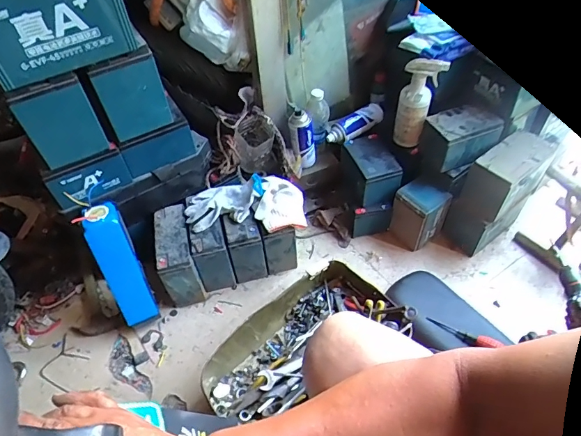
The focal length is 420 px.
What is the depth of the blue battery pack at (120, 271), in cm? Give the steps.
Edge pixels: (94, 206), (142, 323)
Real span: about 27.8 cm
Span in pixels = sqrt((142 - 94)^2 + (323 - 206)^2) = 126 px
Distance = focal length * real span / span in pixels = 420 * 27.8 / 126 = 92.7 cm
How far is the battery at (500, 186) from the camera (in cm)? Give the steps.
Edge pixels: (533, 133), (456, 246)
Real span: about 31.3 cm
Span in pixels = sqrt((533 - 456)^2 + (246 - 133)^2) = 137 px
Distance = focal length * real span / span in pixels = 420 * 31.3 / 137 = 96.0 cm
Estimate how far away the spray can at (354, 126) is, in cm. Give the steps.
Edge pixels: (326, 140), (383, 110)
Real span: about 16.8 cm
Span in pixels = sqrt((383 - 326)^2 + (140 - 110)^2) = 64 px
Distance = focal length * real span / span in pixels = 420 * 16.8 / 64 = 110.2 cm
